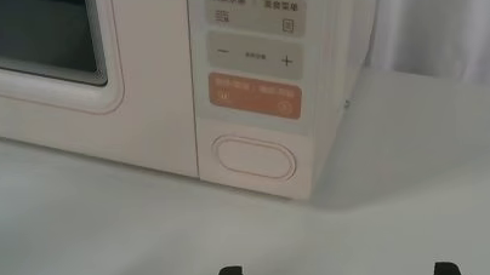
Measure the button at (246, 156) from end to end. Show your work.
True size ~ 5.6 cm
Edge pixels: (213, 150), (295, 165)
Apparent size = sqrt((295 - 213)**2 + (165 - 150)**2) = 83 px
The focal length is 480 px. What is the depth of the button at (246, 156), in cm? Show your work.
Distance from the camera = focal length * true size / apparent size = 480 * 5.6 / 83 = 32.4 cm
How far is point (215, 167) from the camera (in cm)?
32.8
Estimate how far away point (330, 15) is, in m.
0.270
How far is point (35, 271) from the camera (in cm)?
27.4
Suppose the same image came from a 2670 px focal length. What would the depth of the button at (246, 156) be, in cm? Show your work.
Distance from the camera = focal length * true size / apparent size = 2670 * 5.6 / 83 = 180.1 cm
